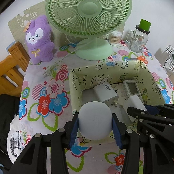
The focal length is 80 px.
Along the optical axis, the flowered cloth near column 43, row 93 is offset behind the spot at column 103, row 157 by 106 mm.
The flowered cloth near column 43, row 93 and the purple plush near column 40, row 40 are 214 mm apart.
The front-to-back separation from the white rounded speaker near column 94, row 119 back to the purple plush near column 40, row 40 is 155 mm.
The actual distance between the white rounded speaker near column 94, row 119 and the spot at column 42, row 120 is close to 199 mm.
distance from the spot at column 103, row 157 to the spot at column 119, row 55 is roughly 392 mm
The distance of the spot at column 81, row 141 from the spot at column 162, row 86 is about 369 mm.
